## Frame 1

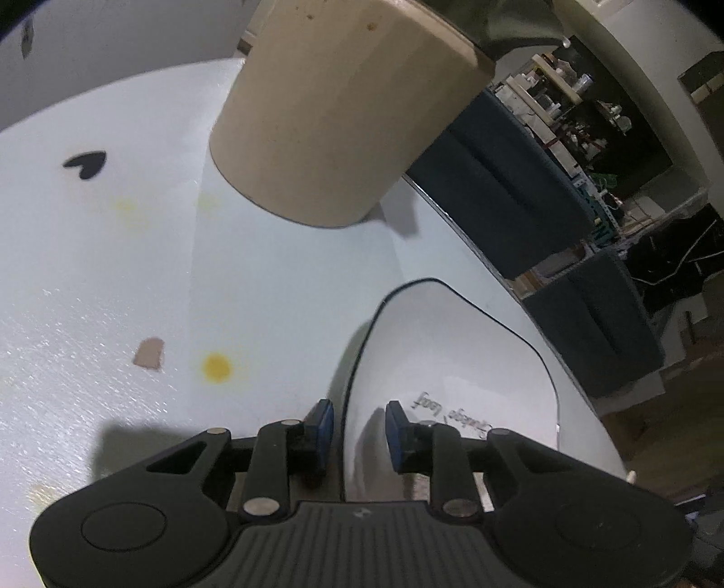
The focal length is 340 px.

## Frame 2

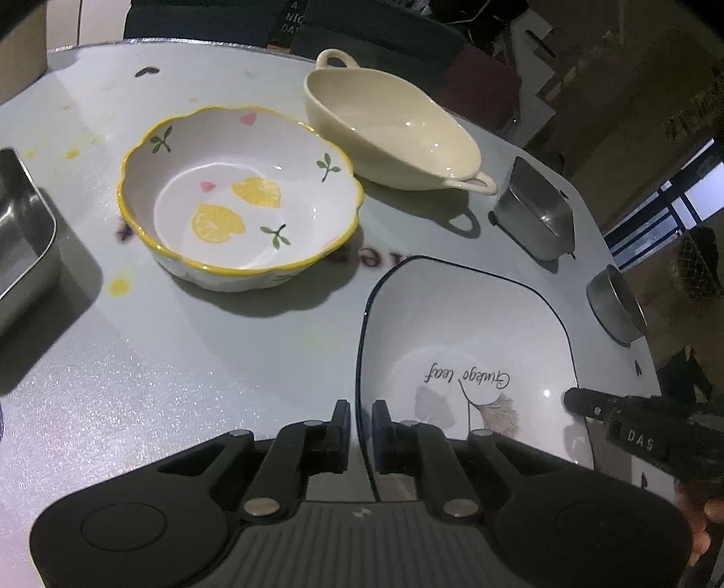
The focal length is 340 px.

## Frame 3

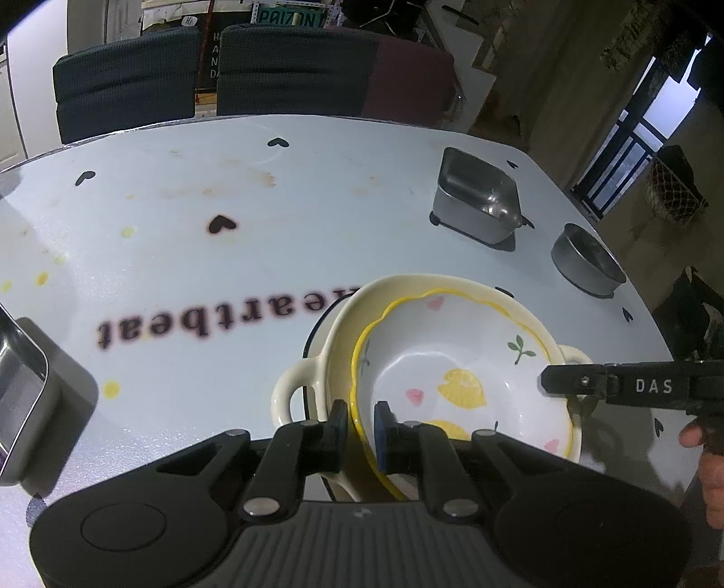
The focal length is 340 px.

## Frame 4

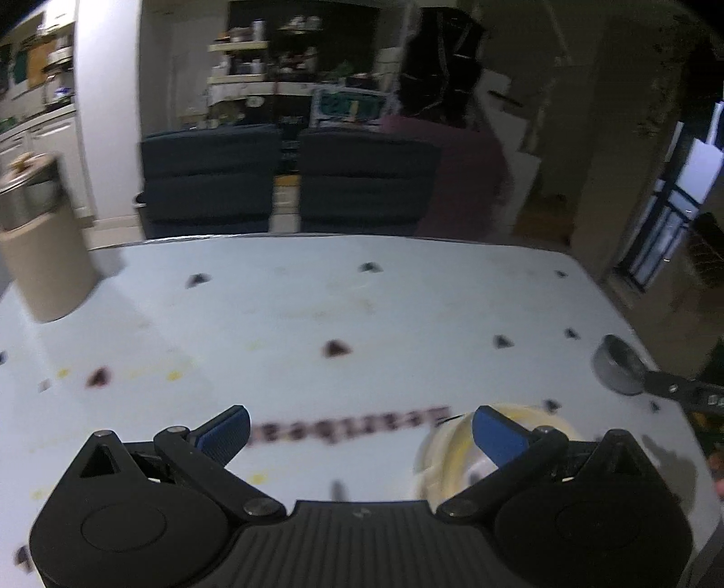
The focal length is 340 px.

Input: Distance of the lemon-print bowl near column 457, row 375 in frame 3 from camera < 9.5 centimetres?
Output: No
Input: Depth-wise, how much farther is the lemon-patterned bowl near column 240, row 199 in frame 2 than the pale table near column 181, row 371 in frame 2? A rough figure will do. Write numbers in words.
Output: Five centimetres
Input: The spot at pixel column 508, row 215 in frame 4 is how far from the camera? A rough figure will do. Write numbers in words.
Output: Two hundred twenty-six centimetres
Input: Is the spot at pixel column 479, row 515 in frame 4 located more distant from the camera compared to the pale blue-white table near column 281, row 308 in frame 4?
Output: No
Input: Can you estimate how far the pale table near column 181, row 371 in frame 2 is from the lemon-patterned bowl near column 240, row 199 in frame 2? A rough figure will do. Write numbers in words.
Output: Twelve centimetres
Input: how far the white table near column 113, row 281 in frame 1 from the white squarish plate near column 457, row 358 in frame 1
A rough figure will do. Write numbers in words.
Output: Twenty-two centimetres
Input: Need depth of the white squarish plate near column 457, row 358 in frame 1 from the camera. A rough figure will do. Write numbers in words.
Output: Twenty-two centimetres
